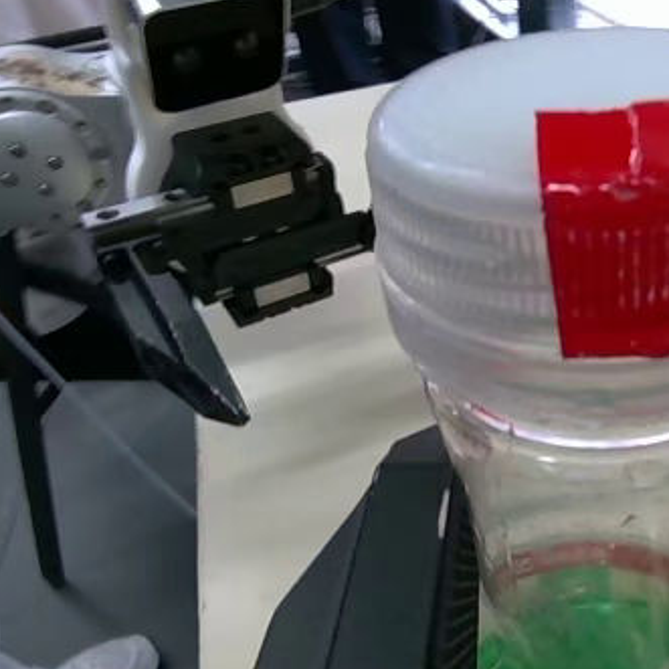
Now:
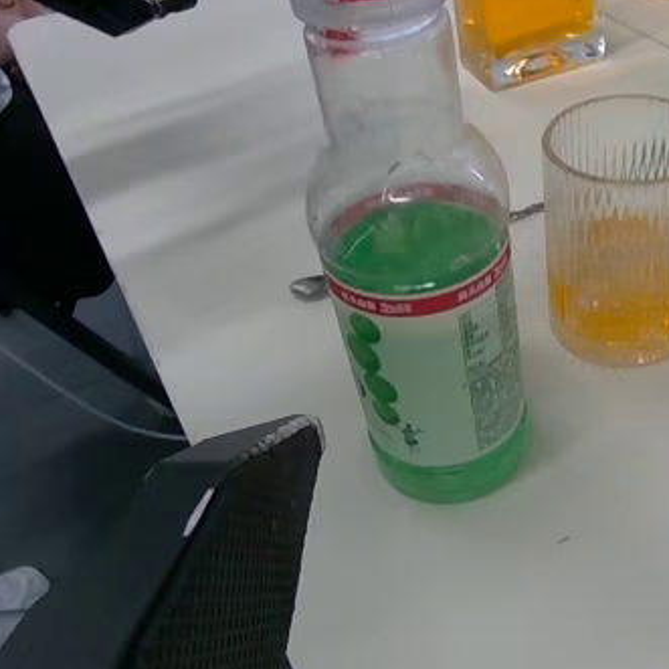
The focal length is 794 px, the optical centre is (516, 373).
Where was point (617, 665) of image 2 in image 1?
out of view
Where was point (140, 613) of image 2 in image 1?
on the gripper
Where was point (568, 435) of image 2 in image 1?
out of view
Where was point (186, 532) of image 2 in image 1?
on the gripper
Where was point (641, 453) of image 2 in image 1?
out of view
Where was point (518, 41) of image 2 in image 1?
out of view
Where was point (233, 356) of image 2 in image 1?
hidden
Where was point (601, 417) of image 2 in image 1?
out of view
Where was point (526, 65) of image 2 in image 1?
out of view
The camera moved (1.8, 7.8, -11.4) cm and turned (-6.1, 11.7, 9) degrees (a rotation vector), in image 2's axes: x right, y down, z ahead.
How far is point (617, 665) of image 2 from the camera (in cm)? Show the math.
In image 1: out of view, so can't triangulate
Depth: about 25.4 cm
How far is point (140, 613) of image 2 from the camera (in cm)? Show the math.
In image 1: it moves with the camera, so can't triangulate
Depth: about 6.0 cm
